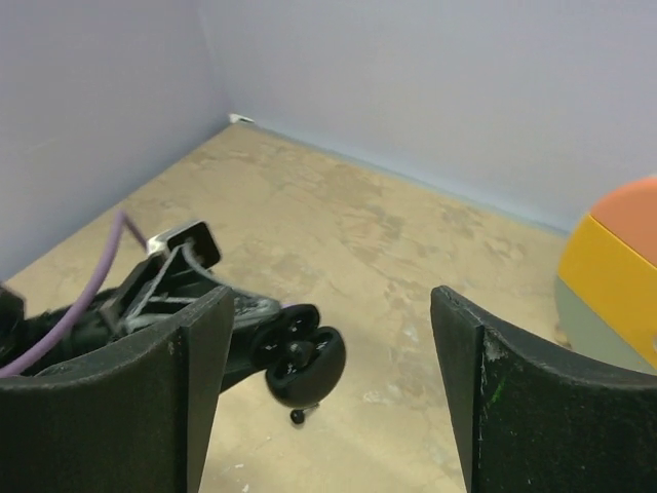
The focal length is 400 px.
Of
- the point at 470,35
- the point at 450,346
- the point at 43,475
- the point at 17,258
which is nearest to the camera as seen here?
the point at 43,475

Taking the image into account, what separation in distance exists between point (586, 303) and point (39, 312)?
65.5 centimetres

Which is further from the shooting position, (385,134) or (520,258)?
(385,134)

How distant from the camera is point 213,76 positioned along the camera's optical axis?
2.611ft

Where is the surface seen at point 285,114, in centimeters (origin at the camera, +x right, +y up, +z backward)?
(-9.5, 26.3, -77.2)

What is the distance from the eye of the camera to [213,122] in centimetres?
83.8

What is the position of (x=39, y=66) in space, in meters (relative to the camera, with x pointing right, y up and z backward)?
(-0.411, 0.258, -0.553)

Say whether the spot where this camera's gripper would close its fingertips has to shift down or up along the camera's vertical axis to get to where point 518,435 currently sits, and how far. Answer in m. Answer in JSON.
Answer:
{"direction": "down", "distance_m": 0.021}

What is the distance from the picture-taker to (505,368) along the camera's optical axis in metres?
0.085

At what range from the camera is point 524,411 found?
77 mm

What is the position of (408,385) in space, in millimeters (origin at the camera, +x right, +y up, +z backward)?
(78, -143, -431)

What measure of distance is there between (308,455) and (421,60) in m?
0.501

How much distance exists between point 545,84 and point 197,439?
51.8cm

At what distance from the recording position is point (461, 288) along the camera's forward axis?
50.9 centimetres

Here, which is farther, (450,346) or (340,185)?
(340,185)

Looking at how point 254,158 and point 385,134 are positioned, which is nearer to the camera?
point 385,134

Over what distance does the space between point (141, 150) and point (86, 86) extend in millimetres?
136

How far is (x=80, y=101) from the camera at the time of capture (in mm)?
613

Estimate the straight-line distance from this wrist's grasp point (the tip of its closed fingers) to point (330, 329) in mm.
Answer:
83

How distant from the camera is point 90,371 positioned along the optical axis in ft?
0.238

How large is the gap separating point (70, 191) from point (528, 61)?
691mm

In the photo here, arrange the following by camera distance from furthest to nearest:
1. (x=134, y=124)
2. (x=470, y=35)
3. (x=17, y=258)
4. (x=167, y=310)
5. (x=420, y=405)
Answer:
(x=134, y=124), (x=17, y=258), (x=470, y=35), (x=420, y=405), (x=167, y=310)

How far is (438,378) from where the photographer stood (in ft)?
1.422

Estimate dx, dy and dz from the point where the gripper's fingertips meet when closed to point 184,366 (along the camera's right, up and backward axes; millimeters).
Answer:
(-37, -13, 48)

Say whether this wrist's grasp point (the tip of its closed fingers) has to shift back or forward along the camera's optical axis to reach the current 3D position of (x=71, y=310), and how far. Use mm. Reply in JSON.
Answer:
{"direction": "forward", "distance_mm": 97}

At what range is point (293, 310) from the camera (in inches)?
8.87

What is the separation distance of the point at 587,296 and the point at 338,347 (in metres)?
0.274
